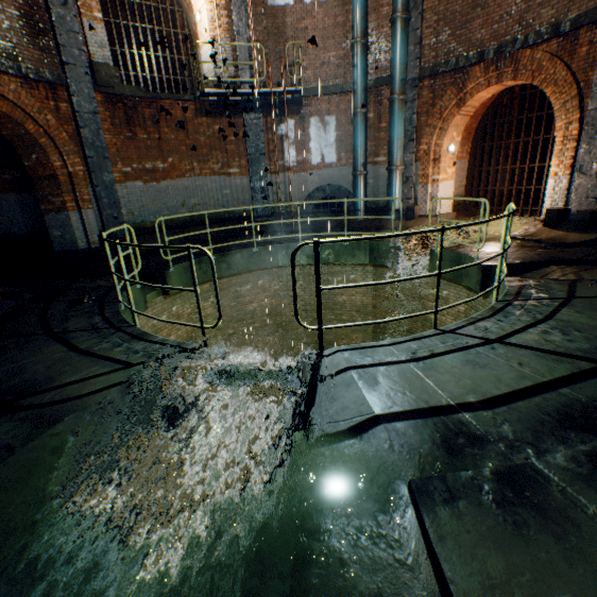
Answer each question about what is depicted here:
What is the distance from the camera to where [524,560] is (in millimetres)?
1488

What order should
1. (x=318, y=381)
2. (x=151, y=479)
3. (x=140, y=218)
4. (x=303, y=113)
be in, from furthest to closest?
(x=303, y=113), (x=140, y=218), (x=318, y=381), (x=151, y=479)

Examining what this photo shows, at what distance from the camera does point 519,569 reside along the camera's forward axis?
1446mm

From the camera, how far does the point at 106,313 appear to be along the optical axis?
216 inches

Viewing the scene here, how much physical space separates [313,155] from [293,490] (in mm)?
12867

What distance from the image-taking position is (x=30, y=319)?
547cm

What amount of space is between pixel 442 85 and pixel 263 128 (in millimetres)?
6121

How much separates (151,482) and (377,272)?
30.5ft

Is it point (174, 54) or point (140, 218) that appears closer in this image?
point (140, 218)

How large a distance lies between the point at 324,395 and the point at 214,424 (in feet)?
3.56

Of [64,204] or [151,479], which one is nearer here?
[151,479]

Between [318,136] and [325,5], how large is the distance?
12.9ft

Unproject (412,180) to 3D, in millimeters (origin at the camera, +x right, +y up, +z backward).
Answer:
(4004, 4152, -12188)

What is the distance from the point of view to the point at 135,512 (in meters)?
2.22

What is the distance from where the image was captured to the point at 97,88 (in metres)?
9.89

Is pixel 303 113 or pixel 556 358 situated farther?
pixel 303 113

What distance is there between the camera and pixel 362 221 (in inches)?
512

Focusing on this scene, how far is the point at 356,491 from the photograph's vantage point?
6.94 ft

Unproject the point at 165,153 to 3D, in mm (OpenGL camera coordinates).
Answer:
(-4583, 4947, -11702)

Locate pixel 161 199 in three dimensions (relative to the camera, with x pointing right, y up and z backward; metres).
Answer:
(-4.80, 3.46, -11.92)

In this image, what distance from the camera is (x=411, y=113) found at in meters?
11.6

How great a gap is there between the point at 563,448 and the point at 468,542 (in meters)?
1.20

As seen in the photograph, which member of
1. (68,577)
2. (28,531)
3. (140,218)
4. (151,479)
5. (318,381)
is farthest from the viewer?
(140,218)
